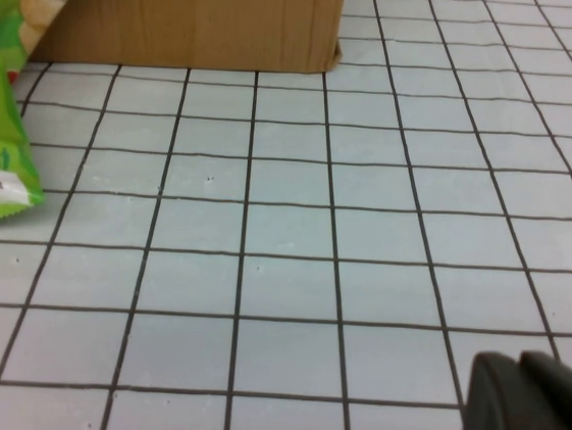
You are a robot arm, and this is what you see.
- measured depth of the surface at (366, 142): 40 centimeters.
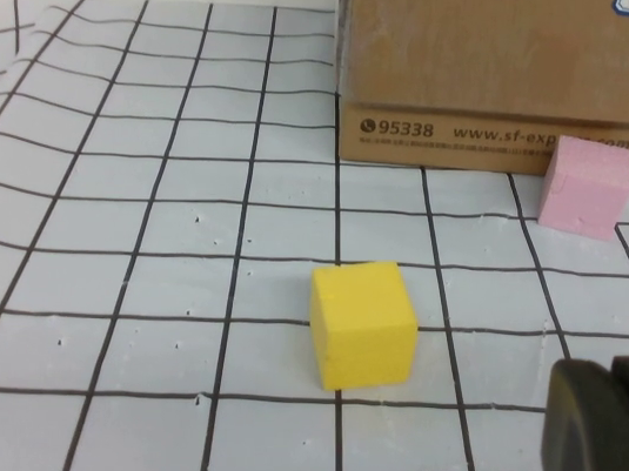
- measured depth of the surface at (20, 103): 46 centimeters.
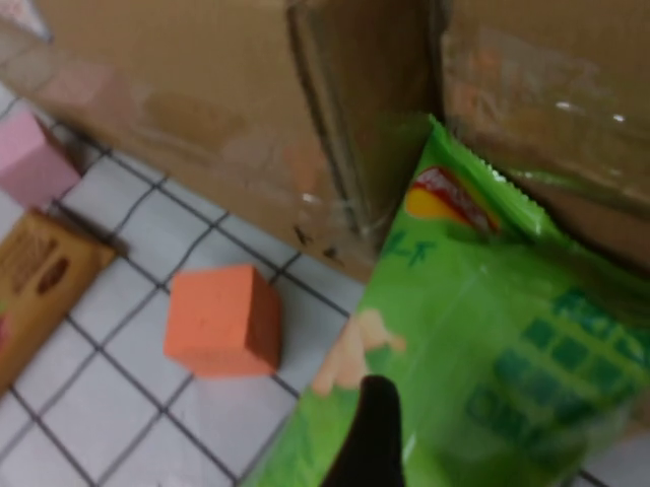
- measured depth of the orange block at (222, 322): 24 centimeters.
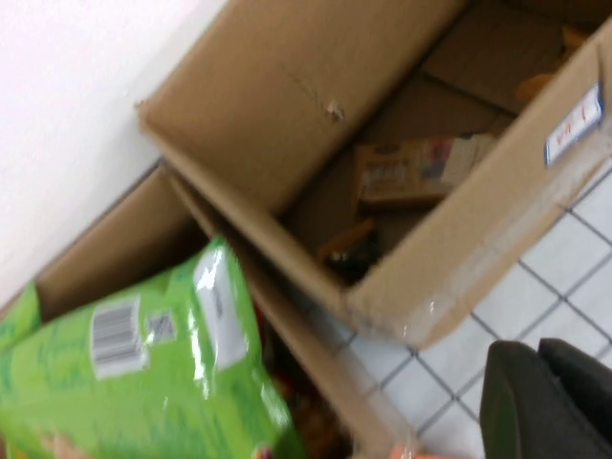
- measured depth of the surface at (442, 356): 42 centimeters.
